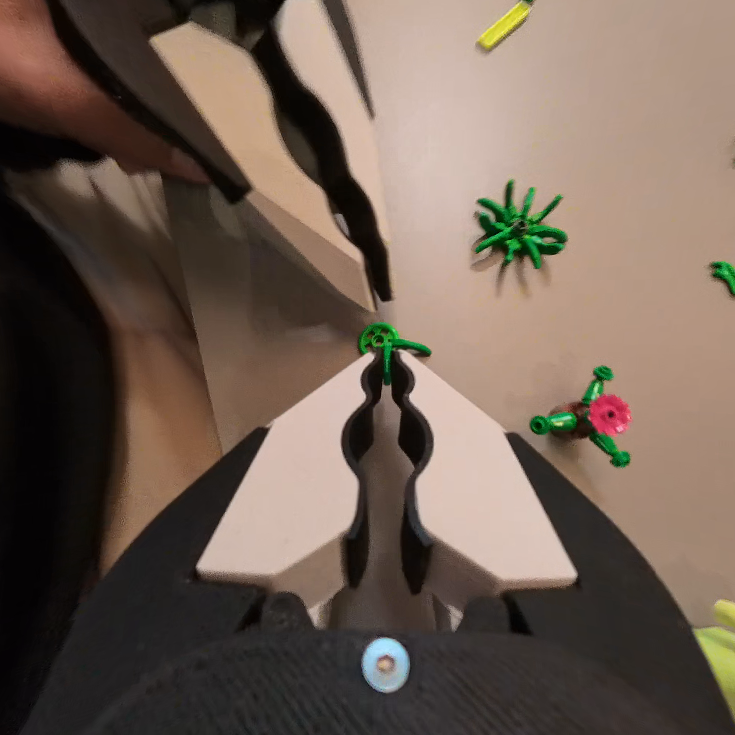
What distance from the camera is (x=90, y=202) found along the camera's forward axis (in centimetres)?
25.0

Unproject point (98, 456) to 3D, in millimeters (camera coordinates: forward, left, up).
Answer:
(195, 127, -44)

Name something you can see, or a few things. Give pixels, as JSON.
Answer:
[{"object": "stem", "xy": [386, 371]}]

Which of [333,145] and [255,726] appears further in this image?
[333,145]

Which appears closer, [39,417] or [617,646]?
[617,646]

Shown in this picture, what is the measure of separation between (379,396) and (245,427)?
7.9cm

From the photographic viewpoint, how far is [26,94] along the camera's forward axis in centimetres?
13.9

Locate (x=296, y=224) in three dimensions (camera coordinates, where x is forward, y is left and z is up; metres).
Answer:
(0.135, 0.022, 0.046)

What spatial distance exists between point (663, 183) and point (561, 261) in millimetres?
68

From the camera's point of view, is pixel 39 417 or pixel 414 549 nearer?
pixel 414 549

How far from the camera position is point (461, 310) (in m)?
0.187

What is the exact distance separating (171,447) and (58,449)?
46 mm

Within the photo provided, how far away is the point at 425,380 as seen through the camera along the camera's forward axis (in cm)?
11.2

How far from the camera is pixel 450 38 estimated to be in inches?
8.66

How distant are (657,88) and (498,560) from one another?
0.858 ft

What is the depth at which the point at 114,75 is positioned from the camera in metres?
0.107

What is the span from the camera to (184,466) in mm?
212

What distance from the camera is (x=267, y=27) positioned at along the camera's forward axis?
144 millimetres
